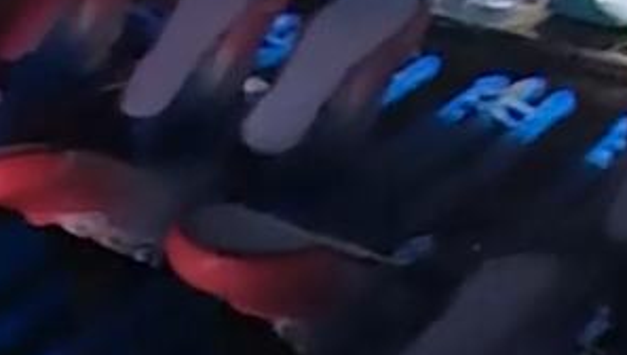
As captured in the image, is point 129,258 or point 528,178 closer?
point 129,258

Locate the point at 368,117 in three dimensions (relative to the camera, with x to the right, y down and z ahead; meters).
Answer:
(0.043, -0.047, 0.956)

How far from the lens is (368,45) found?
938 mm

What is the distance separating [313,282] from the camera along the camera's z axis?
2.049 feet

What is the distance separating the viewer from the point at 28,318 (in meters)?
0.752

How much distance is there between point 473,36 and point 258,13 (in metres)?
0.235

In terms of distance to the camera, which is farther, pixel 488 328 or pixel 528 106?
pixel 528 106

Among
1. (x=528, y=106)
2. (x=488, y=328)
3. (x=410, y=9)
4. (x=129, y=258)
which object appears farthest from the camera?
(x=528, y=106)

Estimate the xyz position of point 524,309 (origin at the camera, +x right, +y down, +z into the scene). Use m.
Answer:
(0.111, 0.070, 0.641)

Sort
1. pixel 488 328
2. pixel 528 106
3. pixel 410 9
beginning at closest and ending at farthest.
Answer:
pixel 488 328
pixel 410 9
pixel 528 106

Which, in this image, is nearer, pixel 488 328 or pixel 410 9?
pixel 488 328

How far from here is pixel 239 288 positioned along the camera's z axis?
24.00 inches

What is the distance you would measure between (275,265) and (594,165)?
1.531 feet

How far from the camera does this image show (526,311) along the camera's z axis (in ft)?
2.100

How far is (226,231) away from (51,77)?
0.475 meters

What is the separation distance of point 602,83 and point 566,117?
0.207ft

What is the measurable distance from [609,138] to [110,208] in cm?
46.7

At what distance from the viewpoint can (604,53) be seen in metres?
1.106

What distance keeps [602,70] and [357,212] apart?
35.5 centimetres

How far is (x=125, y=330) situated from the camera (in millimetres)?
725

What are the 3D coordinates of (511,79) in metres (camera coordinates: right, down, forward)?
(0.181, -0.090, 1.120)

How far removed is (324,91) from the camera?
0.920 m

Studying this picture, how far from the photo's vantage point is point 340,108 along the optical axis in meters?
0.925
